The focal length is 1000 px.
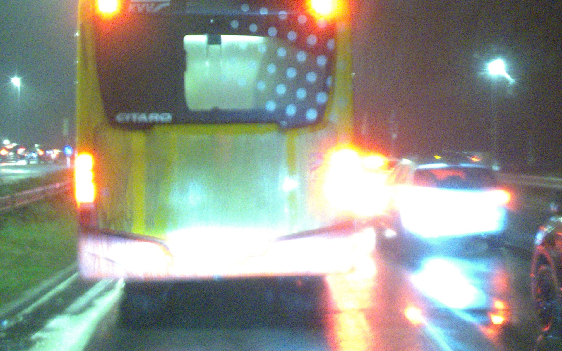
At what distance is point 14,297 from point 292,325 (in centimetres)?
310

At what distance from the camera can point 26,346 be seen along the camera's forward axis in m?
8.06

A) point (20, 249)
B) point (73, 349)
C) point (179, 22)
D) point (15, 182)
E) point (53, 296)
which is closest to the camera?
point (73, 349)

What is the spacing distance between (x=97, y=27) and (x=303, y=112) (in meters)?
1.95

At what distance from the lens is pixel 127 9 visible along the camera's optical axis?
8762 mm

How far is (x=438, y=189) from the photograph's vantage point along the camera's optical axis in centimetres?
1545

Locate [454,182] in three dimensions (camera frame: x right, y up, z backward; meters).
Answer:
(2.70, -0.17, -15.40)

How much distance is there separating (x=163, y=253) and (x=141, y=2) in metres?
2.19

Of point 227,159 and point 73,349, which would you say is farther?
point 227,159

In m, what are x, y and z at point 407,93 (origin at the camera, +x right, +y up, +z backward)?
(6.61, 4.02, -51.69)

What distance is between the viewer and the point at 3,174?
794 inches

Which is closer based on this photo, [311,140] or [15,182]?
[311,140]

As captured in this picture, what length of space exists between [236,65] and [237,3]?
0.55 m

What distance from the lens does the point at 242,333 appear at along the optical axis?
874 cm

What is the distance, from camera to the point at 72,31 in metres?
8.61

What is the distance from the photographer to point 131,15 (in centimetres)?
868

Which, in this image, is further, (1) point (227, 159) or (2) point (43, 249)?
(2) point (43, 249)

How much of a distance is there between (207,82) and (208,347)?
2263 millimetres

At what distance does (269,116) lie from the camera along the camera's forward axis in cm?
880

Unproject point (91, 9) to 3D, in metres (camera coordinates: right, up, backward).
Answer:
(-1.64, 1.42, -8.77)

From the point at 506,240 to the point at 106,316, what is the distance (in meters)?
7.97

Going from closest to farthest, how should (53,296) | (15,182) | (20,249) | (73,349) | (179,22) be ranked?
(73,349)
(179,22)
(53,296)
(20,249)
(15,182)

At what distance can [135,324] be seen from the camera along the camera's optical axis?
9133 mm
